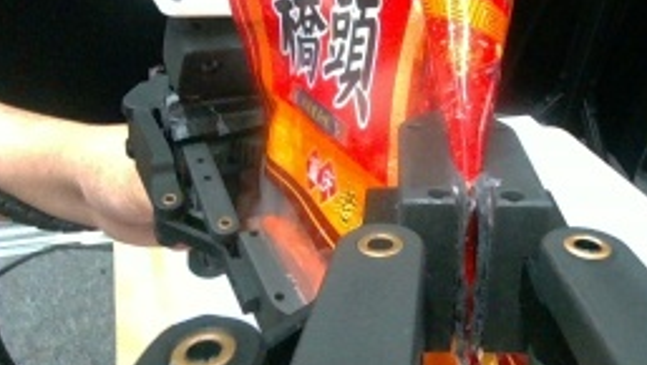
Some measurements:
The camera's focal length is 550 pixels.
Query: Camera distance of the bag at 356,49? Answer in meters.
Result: 0.126 meters
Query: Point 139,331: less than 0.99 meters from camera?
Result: yep
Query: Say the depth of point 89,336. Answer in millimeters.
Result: 1235 millimeters
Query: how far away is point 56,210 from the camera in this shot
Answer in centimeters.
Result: 32.6 centimeters
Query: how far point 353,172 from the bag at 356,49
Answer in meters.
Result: 0.033 meters
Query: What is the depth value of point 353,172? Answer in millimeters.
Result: 143 millimeters
